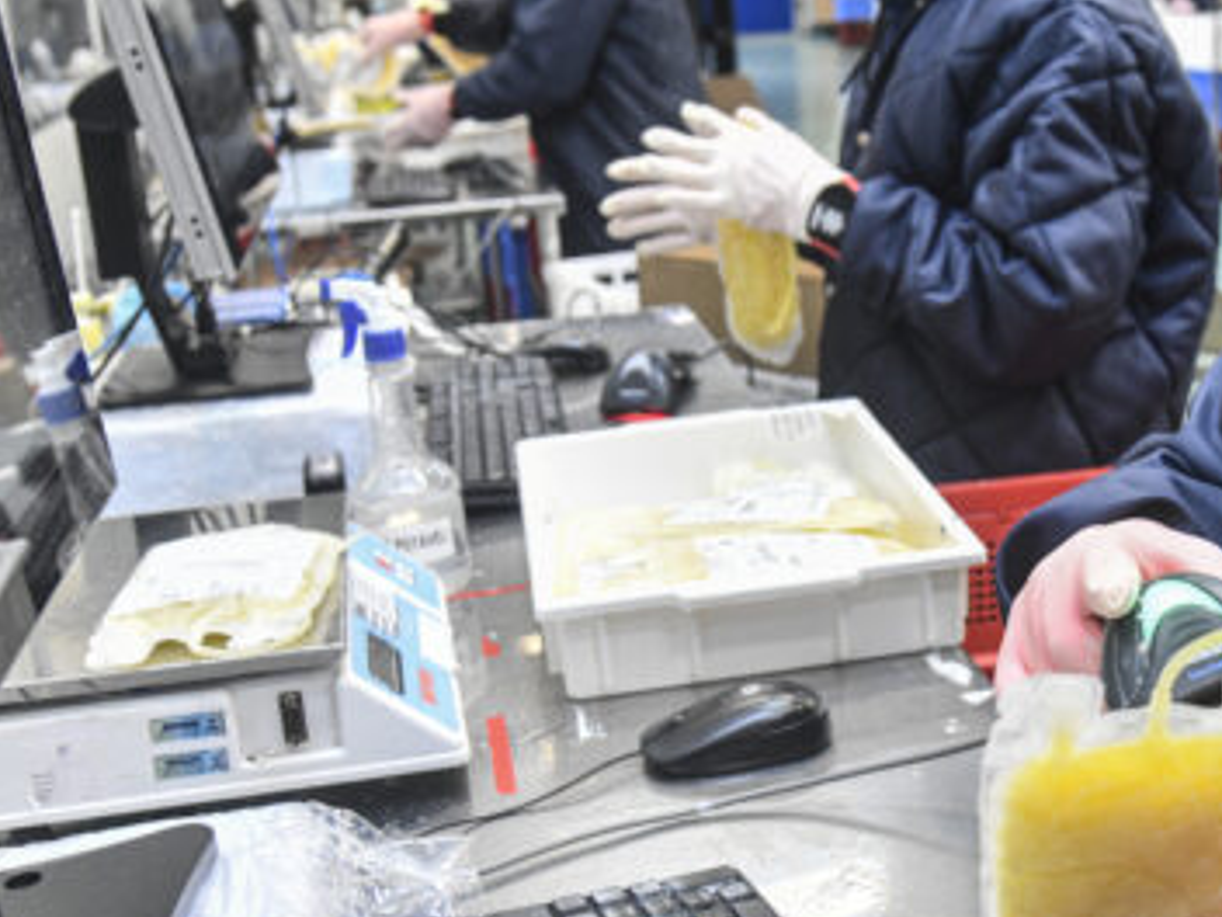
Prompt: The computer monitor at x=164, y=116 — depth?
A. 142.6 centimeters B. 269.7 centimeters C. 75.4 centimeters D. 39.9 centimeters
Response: A

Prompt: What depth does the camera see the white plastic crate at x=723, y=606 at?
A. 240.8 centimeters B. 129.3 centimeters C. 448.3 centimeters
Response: B

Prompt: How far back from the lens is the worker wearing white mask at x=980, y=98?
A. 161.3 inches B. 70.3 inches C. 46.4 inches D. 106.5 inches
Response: B

